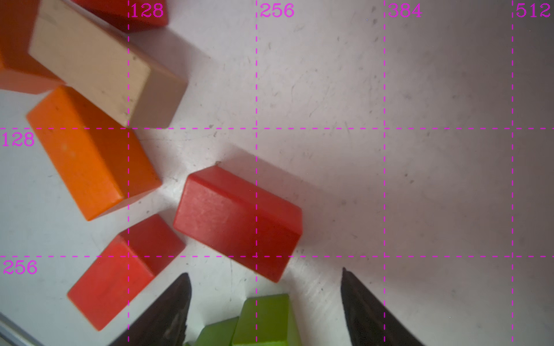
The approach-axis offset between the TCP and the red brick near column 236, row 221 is 0.4 inches.
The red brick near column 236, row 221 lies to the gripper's left.
